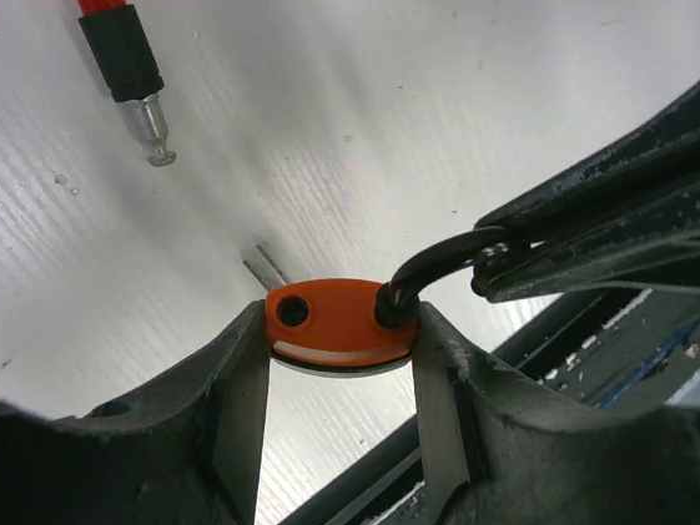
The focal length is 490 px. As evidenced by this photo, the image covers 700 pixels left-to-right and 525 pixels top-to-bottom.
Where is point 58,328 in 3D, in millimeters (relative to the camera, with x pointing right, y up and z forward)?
(-104, -23, 172)

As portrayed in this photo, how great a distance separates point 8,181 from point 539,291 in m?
0.16

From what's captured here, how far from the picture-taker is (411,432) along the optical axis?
0.28 m

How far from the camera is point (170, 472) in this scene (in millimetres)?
62

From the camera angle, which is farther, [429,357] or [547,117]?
[547,117]

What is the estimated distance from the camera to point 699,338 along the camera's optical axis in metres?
0.36

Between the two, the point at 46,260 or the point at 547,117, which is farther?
the point at 547,117

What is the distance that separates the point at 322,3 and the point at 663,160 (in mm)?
138

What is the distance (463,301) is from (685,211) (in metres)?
0.18

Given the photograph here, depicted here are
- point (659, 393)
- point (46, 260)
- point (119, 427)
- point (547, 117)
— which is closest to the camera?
point (119, 427)

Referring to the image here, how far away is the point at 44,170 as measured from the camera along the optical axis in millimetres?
155

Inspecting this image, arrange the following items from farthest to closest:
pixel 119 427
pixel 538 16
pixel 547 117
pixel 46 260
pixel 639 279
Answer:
pixel 547 117, pixel 538 16, pixel 46 260, pixel 639 279, pixel 119 427

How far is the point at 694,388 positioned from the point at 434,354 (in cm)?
39.0

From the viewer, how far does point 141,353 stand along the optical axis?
188mm

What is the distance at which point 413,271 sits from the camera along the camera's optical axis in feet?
0.36

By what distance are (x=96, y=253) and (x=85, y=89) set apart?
55mm

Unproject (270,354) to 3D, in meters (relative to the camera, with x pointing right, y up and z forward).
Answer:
(-0.022, -0.025, 0.134)

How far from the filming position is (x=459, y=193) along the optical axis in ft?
0.76

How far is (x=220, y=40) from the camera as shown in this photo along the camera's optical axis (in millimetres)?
166

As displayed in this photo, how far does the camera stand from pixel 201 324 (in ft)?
0.64

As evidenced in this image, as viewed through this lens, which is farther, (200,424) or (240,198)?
(240,198)

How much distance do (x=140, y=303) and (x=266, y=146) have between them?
0.08 metres

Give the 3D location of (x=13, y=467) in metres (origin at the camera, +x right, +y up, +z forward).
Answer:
(-0.027, -0.016, 0.039)
